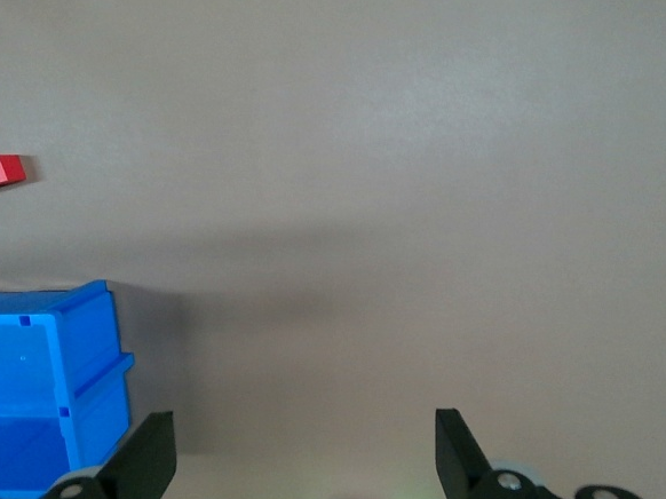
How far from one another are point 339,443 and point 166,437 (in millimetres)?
579

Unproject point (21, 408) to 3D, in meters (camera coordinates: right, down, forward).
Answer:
(-0.500, 0.254, 0.700)

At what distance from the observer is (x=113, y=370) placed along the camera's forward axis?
0.621m

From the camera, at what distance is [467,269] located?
1.968 feet

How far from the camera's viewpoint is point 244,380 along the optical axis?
66.1 cm

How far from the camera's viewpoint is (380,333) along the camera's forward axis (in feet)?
2.060

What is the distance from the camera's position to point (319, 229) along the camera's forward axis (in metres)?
0.606

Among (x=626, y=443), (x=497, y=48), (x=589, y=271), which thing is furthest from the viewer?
(x=626, y=443)

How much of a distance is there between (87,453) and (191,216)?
33.4 centimetres

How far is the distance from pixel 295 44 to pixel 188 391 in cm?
52.0

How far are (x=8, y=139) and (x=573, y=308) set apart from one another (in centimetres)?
81.6

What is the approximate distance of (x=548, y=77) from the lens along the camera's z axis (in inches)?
21.42

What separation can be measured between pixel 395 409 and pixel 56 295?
1.674 ft

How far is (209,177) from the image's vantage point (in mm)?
604

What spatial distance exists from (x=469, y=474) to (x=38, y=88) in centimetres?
70.8

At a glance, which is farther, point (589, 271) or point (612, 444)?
point (612, 444)

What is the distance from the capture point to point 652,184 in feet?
1.833

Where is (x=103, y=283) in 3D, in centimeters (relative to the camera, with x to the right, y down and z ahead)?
(-33.6, 4.9, 64.5)

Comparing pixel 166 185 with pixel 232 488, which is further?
pixel 232 488

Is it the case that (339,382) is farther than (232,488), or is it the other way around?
(232,488)

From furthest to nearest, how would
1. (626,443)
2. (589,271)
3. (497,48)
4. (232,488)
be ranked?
1. (232,488)
2. (626,443)
3. (589,271)
4. (497,48)

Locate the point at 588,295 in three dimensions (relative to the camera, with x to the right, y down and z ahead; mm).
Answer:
(346, 63, 593)

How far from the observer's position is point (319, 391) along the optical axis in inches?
25.74
